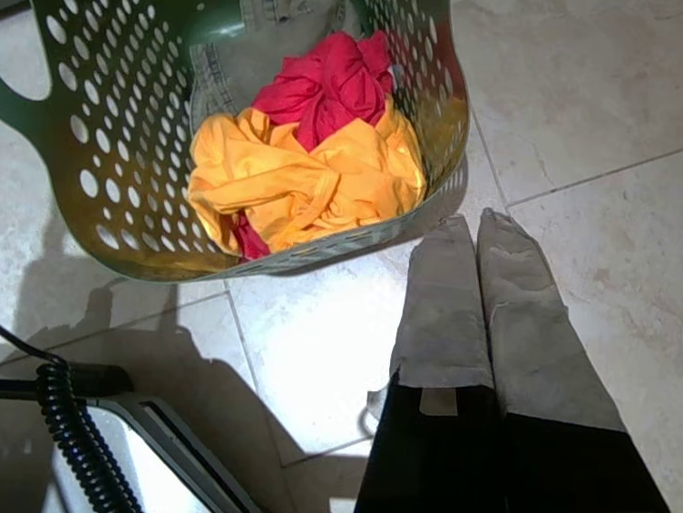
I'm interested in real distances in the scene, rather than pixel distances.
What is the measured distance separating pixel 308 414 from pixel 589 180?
0.43 metres

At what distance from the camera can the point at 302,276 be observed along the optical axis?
2.309 feet

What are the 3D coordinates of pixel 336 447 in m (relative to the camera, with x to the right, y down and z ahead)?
(-0.003, 0.217, 0.680)

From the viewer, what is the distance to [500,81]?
69.8cm

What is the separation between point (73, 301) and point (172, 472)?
359 mm

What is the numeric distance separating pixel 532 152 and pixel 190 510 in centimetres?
51.7

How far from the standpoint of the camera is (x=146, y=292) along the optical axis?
723 millimetres

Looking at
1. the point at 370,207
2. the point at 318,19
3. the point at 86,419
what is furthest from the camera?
the point at 318,19

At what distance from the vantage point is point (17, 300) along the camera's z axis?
738 millimetres

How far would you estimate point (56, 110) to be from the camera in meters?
0.42

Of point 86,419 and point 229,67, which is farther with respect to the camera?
point 229,67

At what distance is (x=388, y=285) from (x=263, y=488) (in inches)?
10.64

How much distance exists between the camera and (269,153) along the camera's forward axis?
1.777ft

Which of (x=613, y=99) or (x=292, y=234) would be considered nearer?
(x=292, y=234)

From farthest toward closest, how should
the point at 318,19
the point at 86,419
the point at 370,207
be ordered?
the point at 318,19, the point at 370,207, the point at 86,419

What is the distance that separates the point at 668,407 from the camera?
0.64 m

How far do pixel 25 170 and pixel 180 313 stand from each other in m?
0.25

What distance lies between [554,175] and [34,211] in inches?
24.28

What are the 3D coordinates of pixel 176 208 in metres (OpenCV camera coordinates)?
(-0.152, -0.046, 0.579)

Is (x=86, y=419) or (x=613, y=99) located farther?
(x=613, y=99)

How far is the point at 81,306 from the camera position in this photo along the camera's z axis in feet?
2.39

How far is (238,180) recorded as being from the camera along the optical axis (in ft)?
1.79

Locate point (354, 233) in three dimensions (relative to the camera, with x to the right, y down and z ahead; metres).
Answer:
(0.010, -0.016, 0.397)
